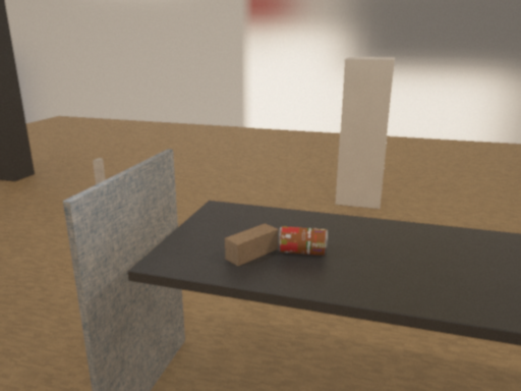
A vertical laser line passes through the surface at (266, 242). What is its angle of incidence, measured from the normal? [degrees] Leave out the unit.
90
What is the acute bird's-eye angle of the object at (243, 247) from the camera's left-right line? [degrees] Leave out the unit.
43
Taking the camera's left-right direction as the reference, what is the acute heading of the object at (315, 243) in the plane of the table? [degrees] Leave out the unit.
9
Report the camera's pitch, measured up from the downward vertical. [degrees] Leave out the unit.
70
